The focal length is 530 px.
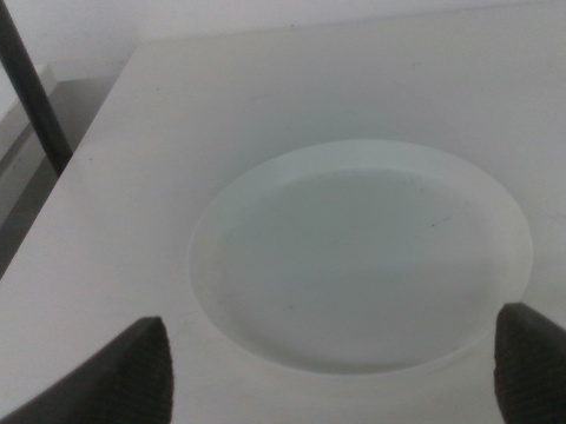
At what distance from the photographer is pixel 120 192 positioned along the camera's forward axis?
1.293ft

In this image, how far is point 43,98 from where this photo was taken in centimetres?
41.6

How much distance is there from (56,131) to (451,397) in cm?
34.9

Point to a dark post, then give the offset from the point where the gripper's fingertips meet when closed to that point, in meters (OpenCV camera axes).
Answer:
(22, 81), offset (-0.199, -0.125, 0.282)

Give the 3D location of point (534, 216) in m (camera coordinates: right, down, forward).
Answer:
(0.150, 0.002, 0.310)

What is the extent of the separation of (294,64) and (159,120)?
148 millimetres

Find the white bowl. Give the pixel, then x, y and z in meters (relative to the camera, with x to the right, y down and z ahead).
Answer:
(362,254), at (0.046, 0.025, 0.304)

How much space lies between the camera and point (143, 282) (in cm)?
31.5

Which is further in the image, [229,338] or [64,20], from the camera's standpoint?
[64,20]

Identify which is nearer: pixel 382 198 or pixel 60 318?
pixel 60 318

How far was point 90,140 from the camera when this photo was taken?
1.521 ft

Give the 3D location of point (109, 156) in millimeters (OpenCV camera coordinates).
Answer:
(-138, -45, 439)

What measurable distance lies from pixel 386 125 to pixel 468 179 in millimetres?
106

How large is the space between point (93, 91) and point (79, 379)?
2.093 feet

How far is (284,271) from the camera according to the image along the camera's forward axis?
30.3cm

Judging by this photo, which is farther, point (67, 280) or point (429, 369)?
point (67, 280)

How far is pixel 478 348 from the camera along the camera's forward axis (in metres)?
0.24

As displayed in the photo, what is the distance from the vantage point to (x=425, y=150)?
0.35m

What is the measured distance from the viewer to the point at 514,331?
0.10 meters
